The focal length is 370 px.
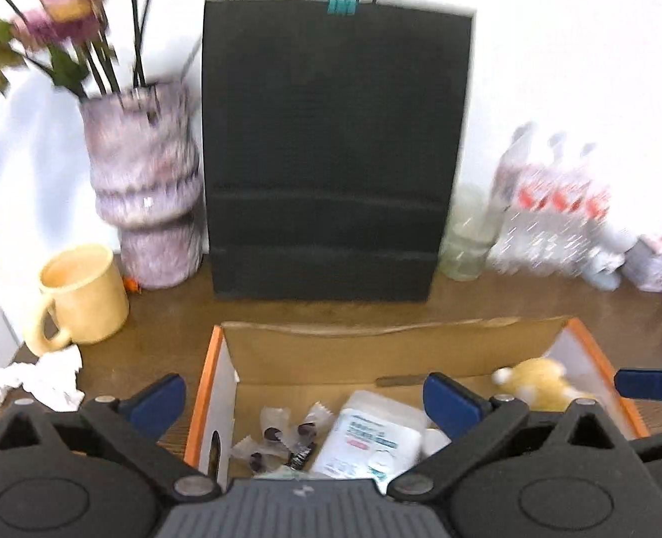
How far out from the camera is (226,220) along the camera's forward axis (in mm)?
370

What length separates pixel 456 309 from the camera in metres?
0.429

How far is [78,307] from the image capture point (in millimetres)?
309

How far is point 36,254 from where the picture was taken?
0.508m

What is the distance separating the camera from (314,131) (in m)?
0.331

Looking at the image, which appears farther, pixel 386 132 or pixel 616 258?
pixel 616 258

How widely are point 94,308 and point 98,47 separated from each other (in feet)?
0.833

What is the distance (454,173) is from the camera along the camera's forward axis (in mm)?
349

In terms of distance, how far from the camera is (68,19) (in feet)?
0.580

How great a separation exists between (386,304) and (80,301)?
0.332 m

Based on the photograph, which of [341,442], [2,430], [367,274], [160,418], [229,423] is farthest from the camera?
[367,274]

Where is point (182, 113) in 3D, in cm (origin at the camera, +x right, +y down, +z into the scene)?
(-15.1, -16.2, 34.1)

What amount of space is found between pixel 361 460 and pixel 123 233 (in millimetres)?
354

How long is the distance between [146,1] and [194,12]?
0.133m

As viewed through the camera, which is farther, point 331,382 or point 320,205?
point 320,205

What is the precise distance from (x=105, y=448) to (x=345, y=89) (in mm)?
325

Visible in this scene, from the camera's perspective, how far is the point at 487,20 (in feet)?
1.170

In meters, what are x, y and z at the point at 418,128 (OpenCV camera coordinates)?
(0.084, -0.131, 0.329)

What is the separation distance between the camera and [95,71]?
26.6cm

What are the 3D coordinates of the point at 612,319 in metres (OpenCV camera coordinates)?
(0.407, 0.066, 0.423)

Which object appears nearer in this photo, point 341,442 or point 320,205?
point 341,442

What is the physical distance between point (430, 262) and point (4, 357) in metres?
0.984

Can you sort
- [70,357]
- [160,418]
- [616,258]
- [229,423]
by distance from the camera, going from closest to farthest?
[160,418]
[229,423]
[70,357]
[616,258]
